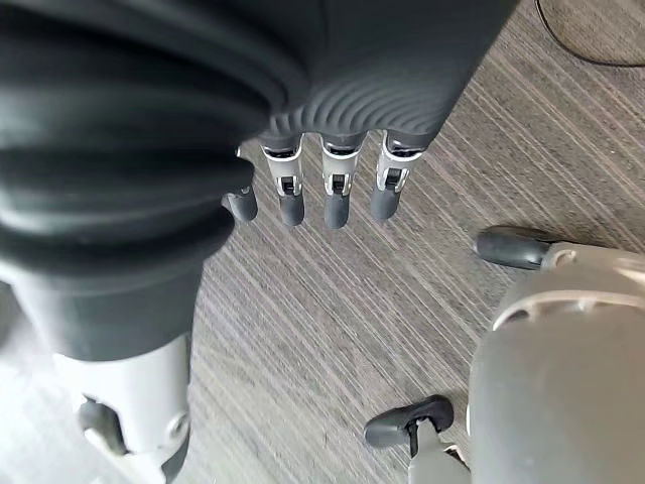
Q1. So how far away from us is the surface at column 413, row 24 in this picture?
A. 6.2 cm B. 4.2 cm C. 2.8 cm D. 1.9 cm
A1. A.

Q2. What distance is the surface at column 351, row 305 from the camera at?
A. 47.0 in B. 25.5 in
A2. B.

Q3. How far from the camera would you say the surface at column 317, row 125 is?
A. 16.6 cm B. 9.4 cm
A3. B.

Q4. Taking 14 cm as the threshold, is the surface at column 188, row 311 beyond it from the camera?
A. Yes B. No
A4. B.

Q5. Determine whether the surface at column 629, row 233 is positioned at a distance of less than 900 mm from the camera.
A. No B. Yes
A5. B.

